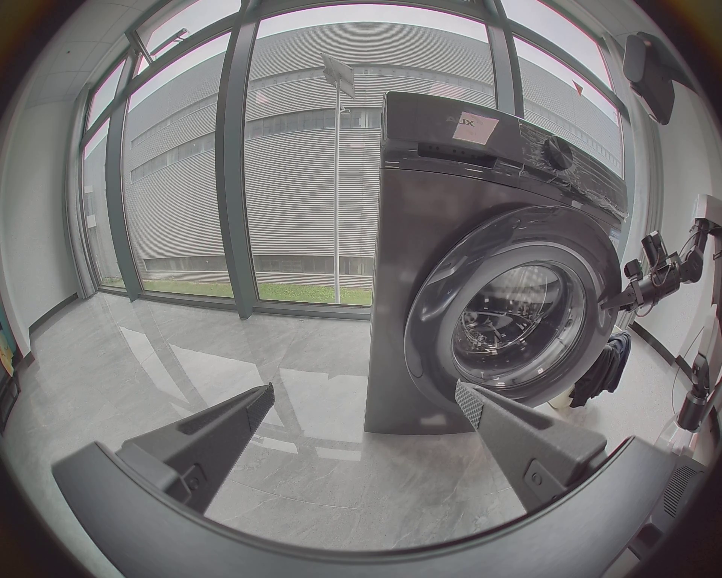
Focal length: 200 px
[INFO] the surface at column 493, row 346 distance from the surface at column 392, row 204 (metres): 0.433
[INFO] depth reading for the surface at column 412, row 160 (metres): 0.237
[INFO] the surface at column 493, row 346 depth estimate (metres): 0.434
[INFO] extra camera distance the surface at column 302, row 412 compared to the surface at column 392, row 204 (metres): 0.343
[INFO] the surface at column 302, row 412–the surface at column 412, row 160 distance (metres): 0.773
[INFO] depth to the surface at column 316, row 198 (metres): 0.964
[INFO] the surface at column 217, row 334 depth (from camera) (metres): 0.964
